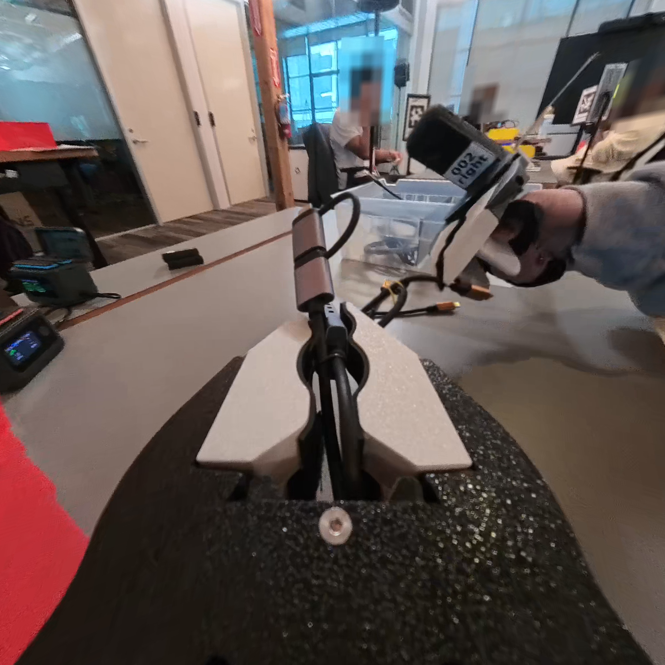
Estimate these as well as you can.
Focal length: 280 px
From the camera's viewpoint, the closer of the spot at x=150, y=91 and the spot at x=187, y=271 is the spot at x=187, y=271.
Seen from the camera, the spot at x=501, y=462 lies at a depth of 64 mm.
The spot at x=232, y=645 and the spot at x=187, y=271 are 511 mm apart.
